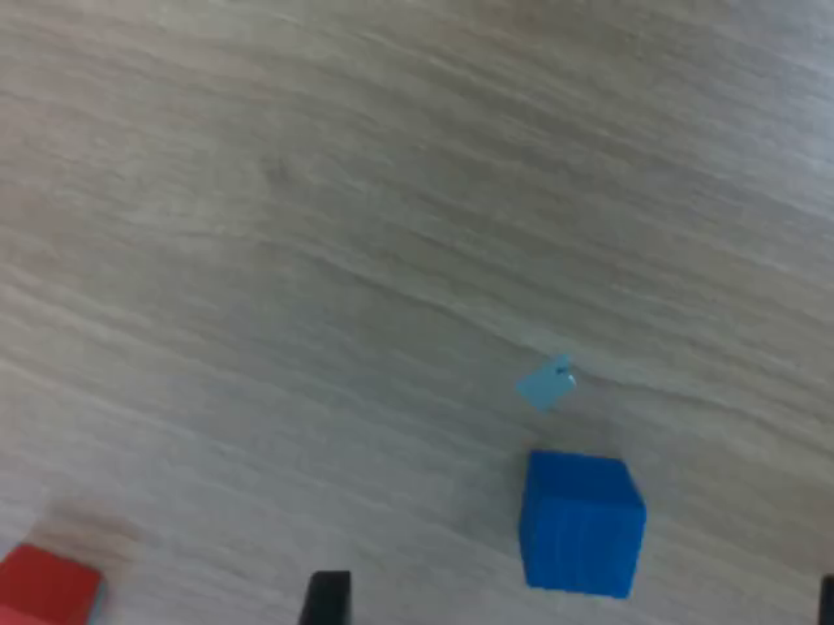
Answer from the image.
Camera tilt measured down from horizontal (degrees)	73
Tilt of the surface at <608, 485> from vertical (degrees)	1
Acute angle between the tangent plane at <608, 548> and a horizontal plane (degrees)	3
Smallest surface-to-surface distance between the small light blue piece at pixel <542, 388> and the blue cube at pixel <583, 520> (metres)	0.011
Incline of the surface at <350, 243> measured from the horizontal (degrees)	0
